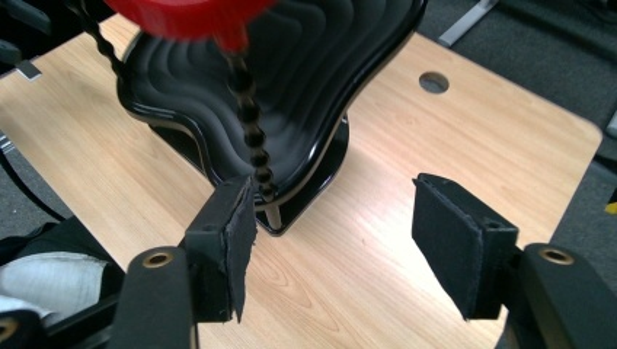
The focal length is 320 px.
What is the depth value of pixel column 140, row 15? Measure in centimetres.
It's about 14.0 cm away.

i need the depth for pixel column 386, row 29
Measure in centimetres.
It's 30.6 cm away.

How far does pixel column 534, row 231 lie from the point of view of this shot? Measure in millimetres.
Pixel column 534, row 231 sits about 406 mm away.

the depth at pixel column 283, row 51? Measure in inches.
Estimated at 13.6 in.

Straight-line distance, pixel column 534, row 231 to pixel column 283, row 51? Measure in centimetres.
38.8 cm or so.

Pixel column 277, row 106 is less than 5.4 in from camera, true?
no

